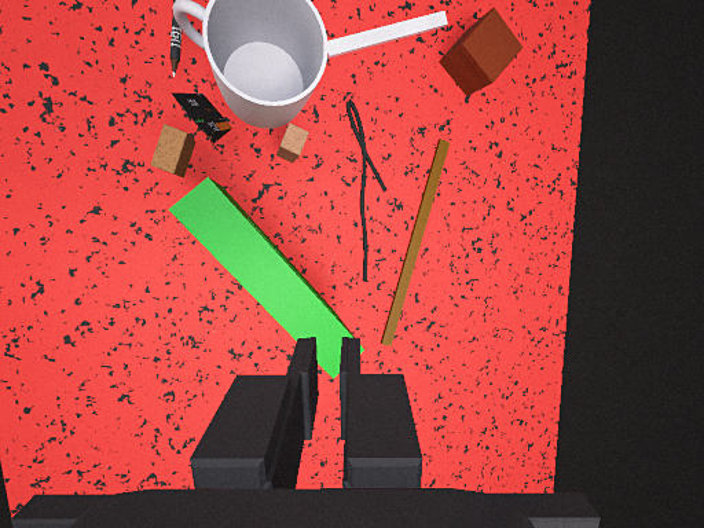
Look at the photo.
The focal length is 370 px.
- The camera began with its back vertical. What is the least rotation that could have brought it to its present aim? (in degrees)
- About 73 deg
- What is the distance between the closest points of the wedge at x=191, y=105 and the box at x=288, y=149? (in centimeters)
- About 5.2 centimetres
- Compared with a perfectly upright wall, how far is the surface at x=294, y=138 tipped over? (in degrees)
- About 90 deg
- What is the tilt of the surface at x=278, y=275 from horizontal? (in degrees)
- About 0 deg
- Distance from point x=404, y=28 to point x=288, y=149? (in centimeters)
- About 21.5 centimetres
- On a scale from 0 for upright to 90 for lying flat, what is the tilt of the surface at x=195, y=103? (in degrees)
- About 25 deg
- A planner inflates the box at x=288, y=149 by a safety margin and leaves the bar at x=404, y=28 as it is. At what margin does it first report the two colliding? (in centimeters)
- About 9.9 centimetres
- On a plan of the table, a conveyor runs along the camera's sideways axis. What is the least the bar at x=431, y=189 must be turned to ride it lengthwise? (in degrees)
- About 74 deg
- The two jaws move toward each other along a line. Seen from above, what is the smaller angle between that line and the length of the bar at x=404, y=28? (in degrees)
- About 18 deg
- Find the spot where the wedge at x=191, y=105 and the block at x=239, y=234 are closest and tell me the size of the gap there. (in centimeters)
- About 4.6 centimetres
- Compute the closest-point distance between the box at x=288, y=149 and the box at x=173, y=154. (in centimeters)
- About 8.4 centimetres
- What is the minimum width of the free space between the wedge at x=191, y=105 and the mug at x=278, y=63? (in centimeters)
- About 1.1 centimetres
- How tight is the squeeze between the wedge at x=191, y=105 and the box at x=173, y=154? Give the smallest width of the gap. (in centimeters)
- About 1.3 centimetres
